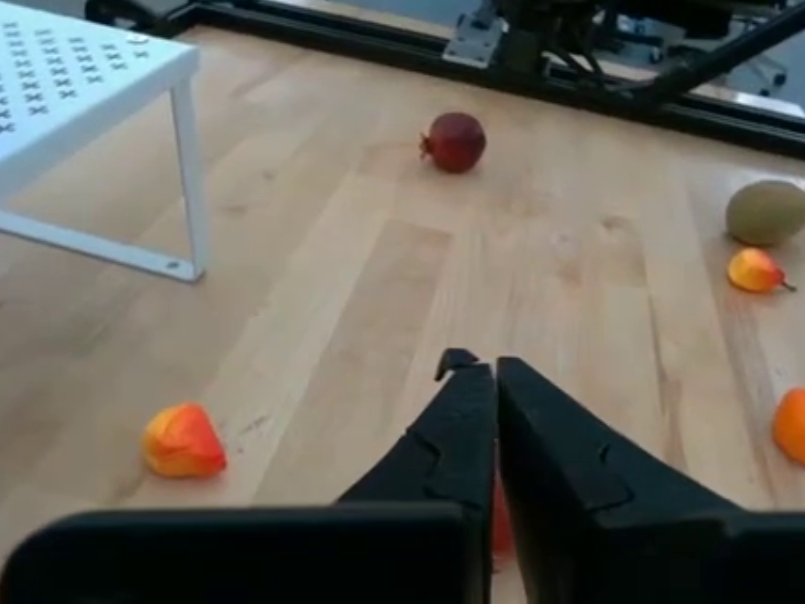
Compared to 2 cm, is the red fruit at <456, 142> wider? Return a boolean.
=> true
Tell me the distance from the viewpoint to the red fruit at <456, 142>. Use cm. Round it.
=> 49
